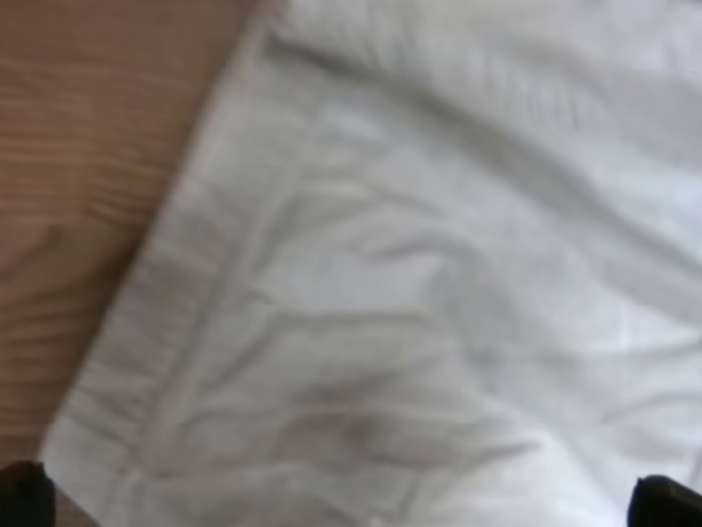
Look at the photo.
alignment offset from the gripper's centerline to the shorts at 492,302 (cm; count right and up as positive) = [5.5, -3.4]
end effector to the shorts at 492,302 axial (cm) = 13.0
